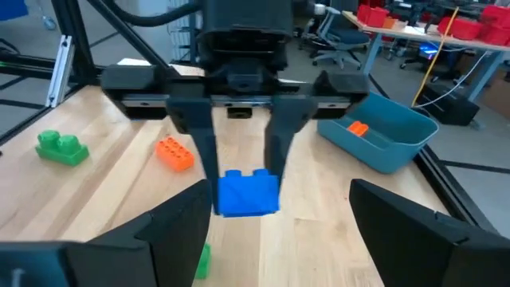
Along the line the hand is pointing, how far ahead of the fingertips does the brick at 248,194 lie?
3.5 cm
How much do the fingers need to go left or right to get in line with the brick at 248,194?
left by 1.5 cm
Looking through the gripper camera, what's the vertical distance between the gripper's aim line and the brick at 248,194?
down by 2.4 cm
